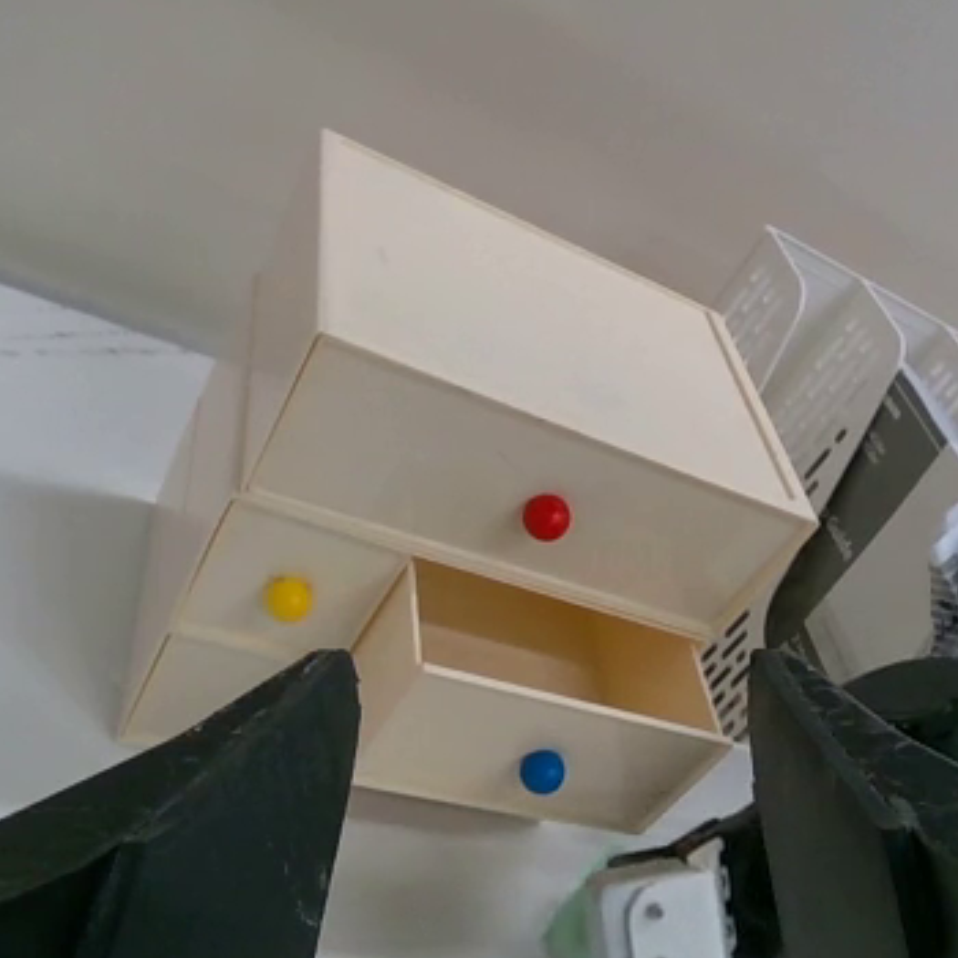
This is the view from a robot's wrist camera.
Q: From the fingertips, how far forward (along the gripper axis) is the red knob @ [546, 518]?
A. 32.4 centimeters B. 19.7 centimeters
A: B
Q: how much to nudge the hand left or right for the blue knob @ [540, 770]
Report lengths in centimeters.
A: 1.3 centimeters left
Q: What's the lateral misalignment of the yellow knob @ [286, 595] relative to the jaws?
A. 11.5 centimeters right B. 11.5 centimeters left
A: B
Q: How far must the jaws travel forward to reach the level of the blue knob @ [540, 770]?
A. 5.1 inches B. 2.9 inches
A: A
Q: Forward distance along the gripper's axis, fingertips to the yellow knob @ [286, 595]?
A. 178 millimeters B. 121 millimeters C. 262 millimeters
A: A
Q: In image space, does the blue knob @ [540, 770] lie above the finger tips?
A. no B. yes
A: A
